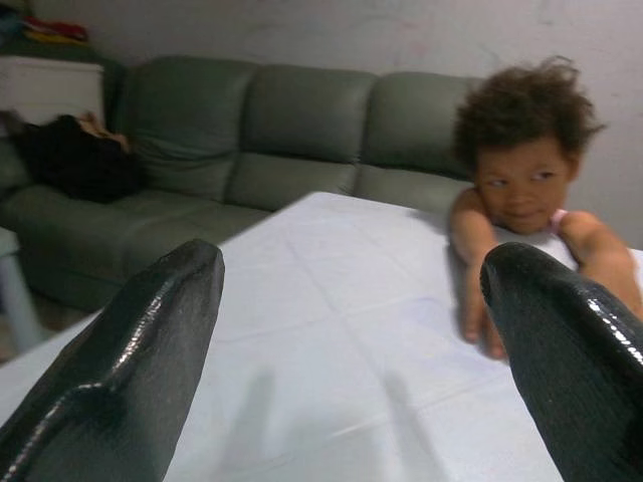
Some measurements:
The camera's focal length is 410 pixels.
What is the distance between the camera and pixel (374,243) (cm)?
About 53.0 centimetres
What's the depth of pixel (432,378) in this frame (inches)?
About 11.6 inches
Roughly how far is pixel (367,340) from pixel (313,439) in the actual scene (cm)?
About 10.7 centimetres
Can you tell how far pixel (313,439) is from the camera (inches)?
About 9.3 inches
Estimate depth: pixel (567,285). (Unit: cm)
About 7.2 centimetres
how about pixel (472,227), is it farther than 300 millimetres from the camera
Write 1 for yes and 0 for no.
1
